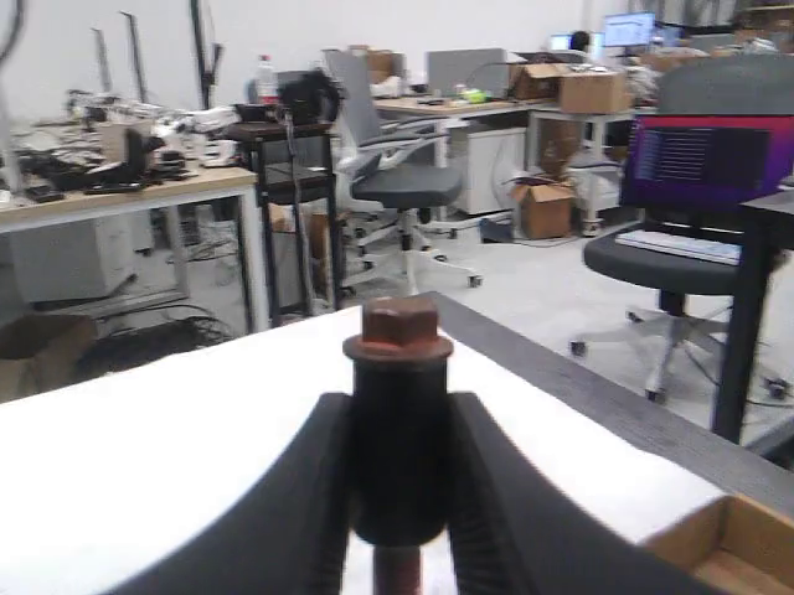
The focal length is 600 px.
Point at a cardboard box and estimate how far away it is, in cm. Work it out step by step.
Location: (591, 92)
Endpoints: (561, 92), (627, 92)
Apparent size = 627 - 561 = 66 px
Actual size ~ 34.9 cm
Distance from the camera = focal length * actual size / apparent size = 600 * 34.9 / 66 = 317.3 cm
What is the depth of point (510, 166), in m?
3.822
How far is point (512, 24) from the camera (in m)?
5.167
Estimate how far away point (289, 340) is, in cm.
72.5
